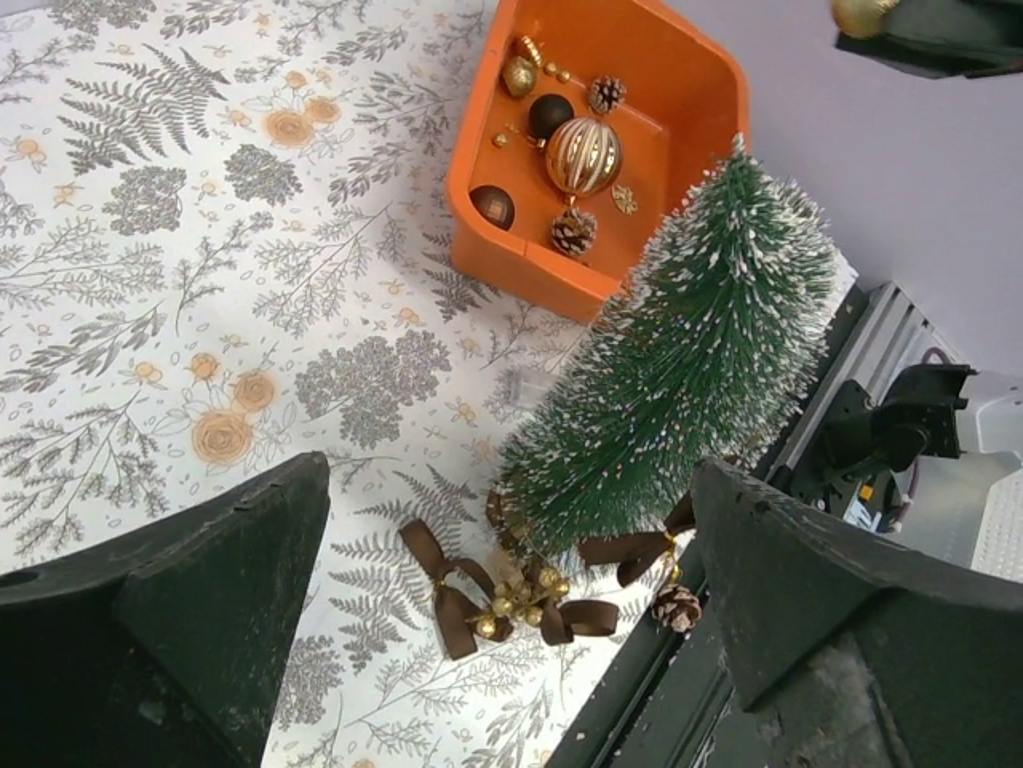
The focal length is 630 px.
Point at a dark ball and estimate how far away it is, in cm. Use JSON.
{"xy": [552, 111], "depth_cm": 62.8}
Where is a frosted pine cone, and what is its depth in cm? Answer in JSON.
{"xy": [676, 612], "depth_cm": 52.6}
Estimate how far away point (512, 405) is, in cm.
54.6
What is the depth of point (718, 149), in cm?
65.4
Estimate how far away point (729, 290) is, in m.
0.192
